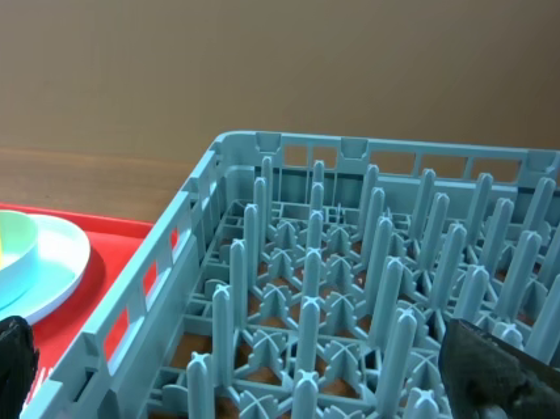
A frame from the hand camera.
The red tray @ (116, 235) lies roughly 40 centimeters from the fingertips.
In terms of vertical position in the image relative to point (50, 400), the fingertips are further up.
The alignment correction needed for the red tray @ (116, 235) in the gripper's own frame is 13 centimeters left and 18 centimeters down.
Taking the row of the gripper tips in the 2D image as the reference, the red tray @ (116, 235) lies above it.
